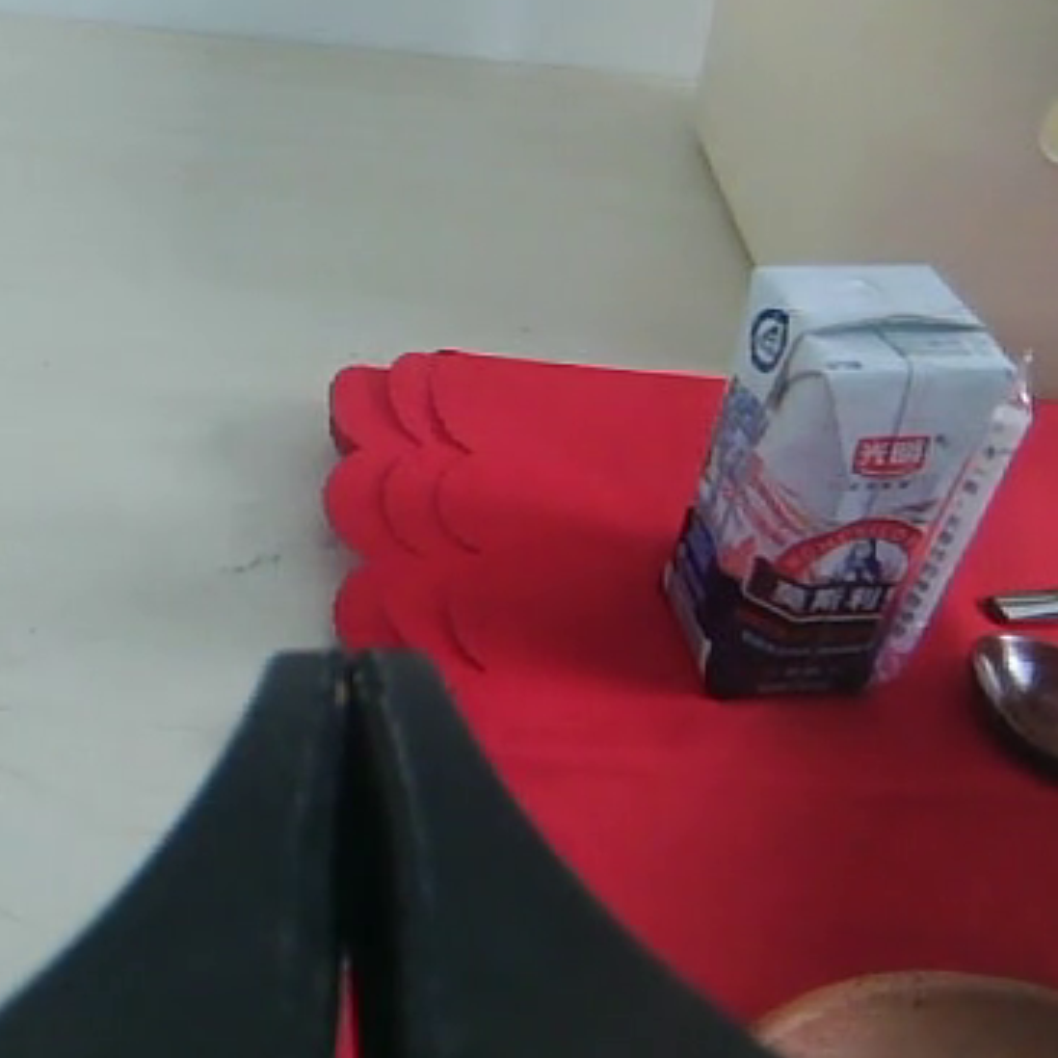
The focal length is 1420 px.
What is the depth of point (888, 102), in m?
0.437
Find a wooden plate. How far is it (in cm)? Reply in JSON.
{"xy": [946, 1053], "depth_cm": 27.6}
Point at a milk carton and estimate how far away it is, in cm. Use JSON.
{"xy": [868, 388], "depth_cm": 29.1}
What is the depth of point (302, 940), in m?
0.075
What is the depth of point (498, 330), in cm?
49.2
